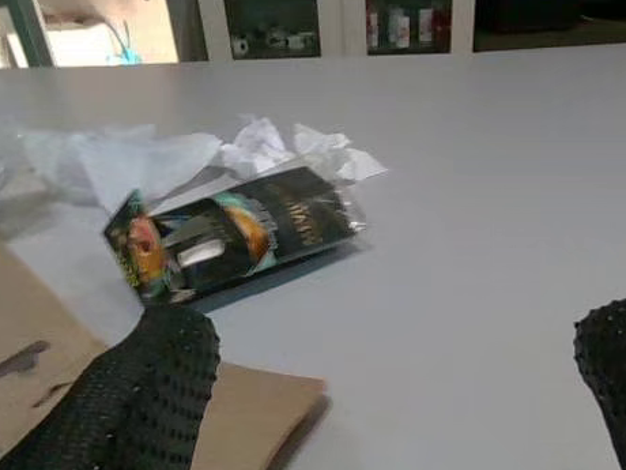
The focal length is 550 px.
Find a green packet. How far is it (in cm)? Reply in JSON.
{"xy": [180, 254], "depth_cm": 20.4}
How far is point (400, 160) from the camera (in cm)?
34.6
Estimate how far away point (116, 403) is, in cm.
6.4
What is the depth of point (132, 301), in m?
0.228
